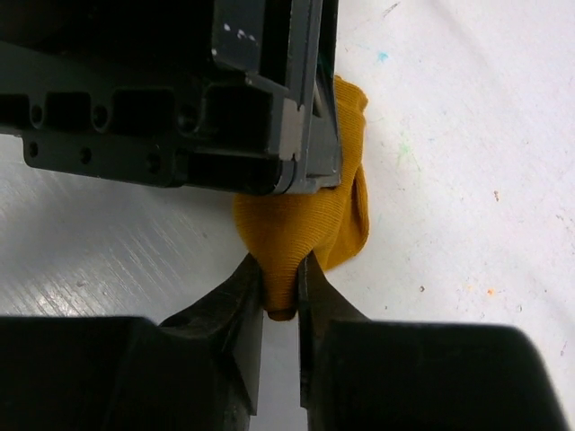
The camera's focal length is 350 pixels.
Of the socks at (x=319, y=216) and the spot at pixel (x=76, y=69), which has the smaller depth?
the spot at pixel (x=76, y=69)
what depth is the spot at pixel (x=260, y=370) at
15.1 centimeters
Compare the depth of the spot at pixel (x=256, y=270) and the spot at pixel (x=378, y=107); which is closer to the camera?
the spot at pixel (x=256, y=270)
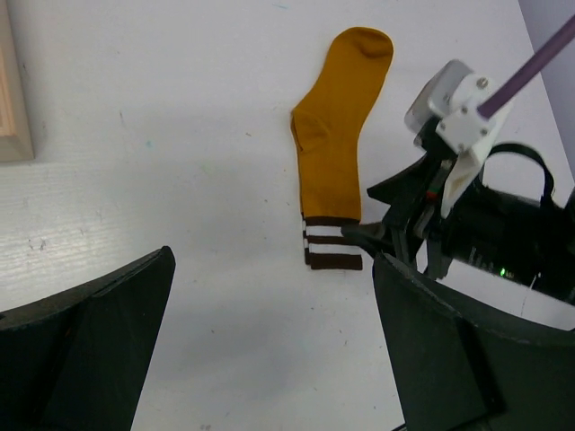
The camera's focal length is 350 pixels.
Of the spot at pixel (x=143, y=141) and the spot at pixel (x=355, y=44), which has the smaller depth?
the spot at pixel (x=143, y=141)
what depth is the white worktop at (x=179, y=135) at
35.2 centimeters
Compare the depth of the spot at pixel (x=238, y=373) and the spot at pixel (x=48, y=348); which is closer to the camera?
the spot at pixel (x=48, y=348)
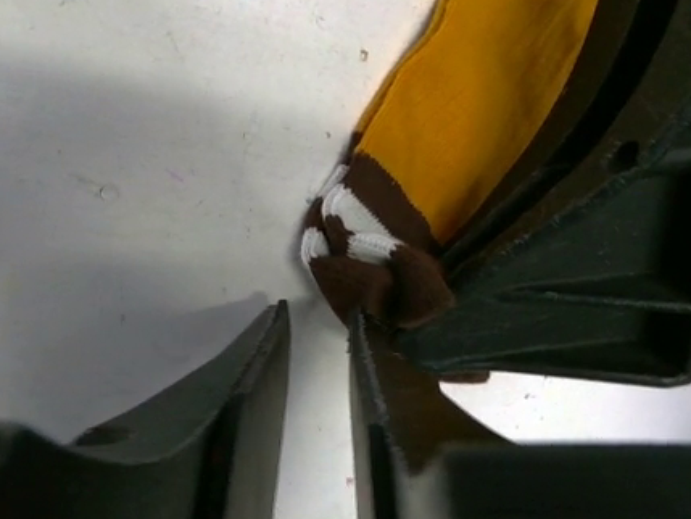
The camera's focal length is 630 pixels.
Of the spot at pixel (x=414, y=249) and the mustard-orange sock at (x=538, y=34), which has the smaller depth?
the spot at pixel (x=414, y=249)
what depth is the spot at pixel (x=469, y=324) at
16.2 centimeters
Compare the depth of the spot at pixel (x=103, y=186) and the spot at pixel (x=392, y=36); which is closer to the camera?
the spot at pixel (x=103, y=186)
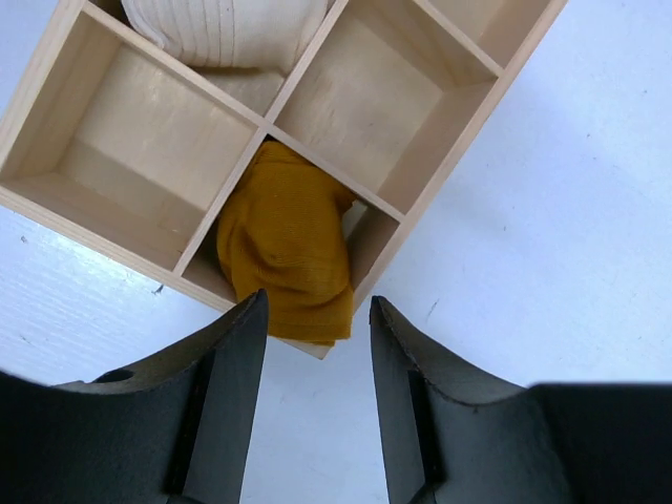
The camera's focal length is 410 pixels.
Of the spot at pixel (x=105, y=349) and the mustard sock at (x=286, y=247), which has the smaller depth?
the mustard sock at (x=286, y=247)
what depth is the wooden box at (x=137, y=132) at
20.4 centimeters
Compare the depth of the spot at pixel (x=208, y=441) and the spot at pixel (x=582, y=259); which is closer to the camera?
the spot at pixel (x=208, y=441)
